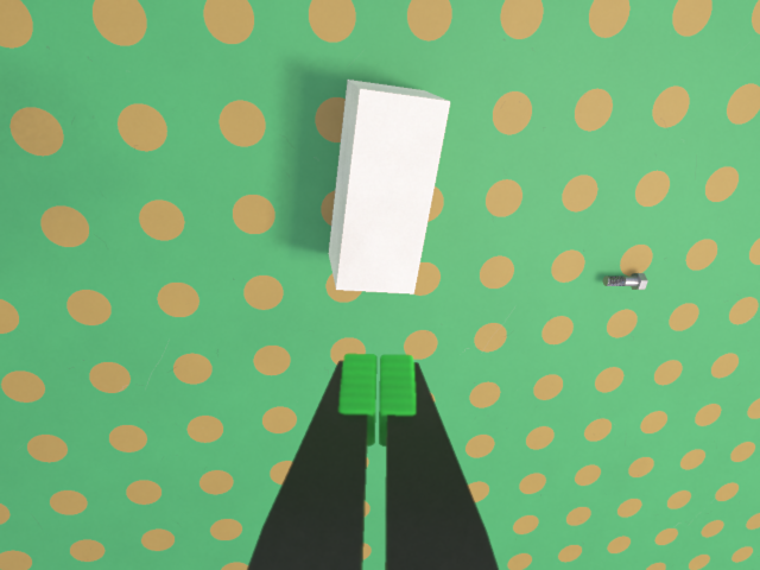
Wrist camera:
**if the hand moves 14 inches straight ahead, does it still fall short of the bolt
1) Yes 2) No**
2

**Is the bolt right of the gripper or left of it?
1) left 2) right**
2

**Does the surface at <176, 184> sit on the left-hand side of the gripper in this picture?
1) No 2) Yes**
2

